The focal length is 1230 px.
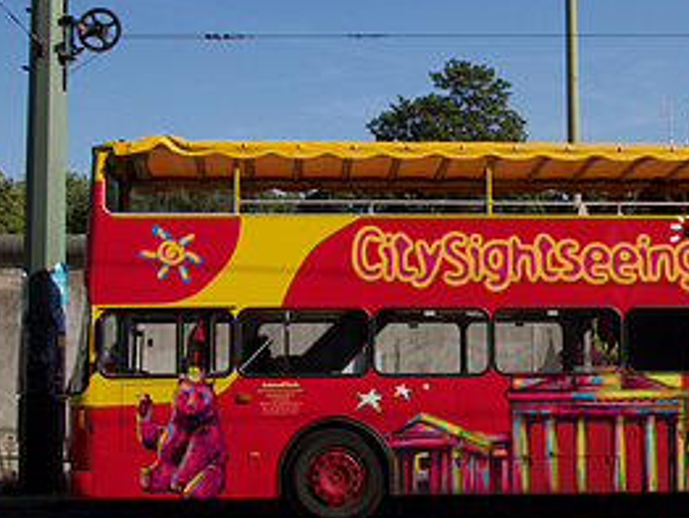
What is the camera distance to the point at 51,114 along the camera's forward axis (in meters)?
15.4

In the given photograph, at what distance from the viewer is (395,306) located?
13.0m

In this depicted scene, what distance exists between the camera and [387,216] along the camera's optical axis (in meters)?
13.1

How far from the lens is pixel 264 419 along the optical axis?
12.8 m

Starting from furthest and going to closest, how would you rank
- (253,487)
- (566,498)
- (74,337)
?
(74,337), (566,498), (253,487)

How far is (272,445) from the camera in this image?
12814mm

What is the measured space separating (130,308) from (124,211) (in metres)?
1.11

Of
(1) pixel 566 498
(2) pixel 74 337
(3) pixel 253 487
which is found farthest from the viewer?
(2) pixel 74 337

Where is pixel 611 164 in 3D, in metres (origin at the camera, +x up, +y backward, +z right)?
(1.05, -13.49, 2.96)

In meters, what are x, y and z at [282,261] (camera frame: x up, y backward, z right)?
(-0.02, -12.98, -0.64)

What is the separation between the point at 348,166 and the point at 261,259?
56.4 inches

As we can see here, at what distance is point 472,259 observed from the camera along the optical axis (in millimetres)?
13062

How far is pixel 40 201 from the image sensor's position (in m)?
15.2

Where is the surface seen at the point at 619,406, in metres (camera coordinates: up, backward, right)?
(-1.55, -12.88, 2.89)

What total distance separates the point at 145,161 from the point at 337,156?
204 centimetres

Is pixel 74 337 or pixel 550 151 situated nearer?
pixel 550 151

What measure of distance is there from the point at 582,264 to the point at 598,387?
4.33ft

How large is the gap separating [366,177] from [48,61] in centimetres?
452

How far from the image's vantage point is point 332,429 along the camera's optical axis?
1291 cm

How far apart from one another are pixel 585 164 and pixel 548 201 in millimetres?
689

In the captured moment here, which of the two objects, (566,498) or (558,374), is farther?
(566,498)

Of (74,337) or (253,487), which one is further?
(74,337)

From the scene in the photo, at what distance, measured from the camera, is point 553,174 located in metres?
13.7
